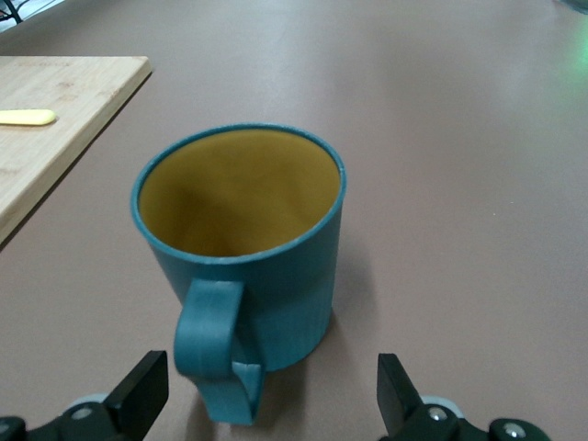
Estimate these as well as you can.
[request] Is it false that the cup seen at (235,207) is closer to the camera than the handle seen at (230,385)?
[reply] yes
[request] If depth keying removed only the more distant of the handle seen at (230,385) and the cup seen at (235,207), would the cup seen at (235,207) stay in the picture?
[reply] no
